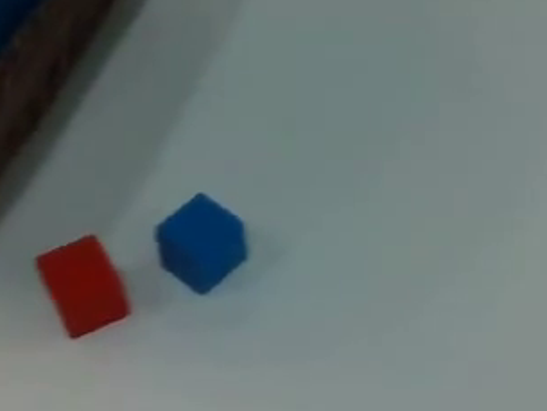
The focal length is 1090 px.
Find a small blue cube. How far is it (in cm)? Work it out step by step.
Position in the image: (198, 243)
Edge pixels: (171, 273), (232, 212)
Size in pixels = sqrt((232 - 171)**2 + (273 - 212)**2) = 86 px
Actual size ~ 4.0 cm
Depth = focal length * actual size / size in pixels = 1090 * 4.0 / 86 = 50.7 cm
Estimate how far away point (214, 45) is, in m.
0.606
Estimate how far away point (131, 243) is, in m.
0.515
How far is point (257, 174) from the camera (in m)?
0.540
